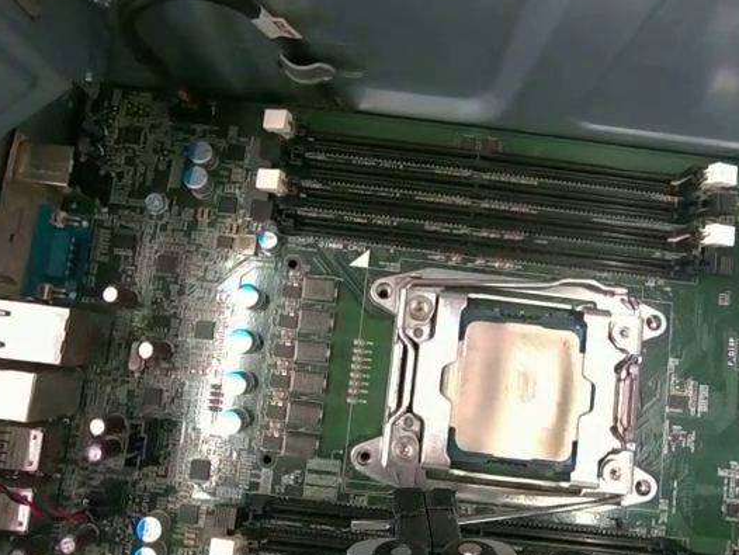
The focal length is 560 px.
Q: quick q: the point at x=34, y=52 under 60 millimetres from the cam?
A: no
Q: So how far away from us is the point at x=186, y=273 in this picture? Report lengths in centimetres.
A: It's roughly 19.3 centimetres from the lens.
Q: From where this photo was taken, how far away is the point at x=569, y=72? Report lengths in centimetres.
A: The point at x=569, y=72 sits about 16.2 centimetres away.
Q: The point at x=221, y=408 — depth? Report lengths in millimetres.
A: 185 millimetres from the camera.
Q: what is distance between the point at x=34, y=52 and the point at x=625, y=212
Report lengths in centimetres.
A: About 18.1 centimetres, straight-line.
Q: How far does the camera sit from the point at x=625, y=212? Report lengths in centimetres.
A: Estimated at 19.2 centimetres.
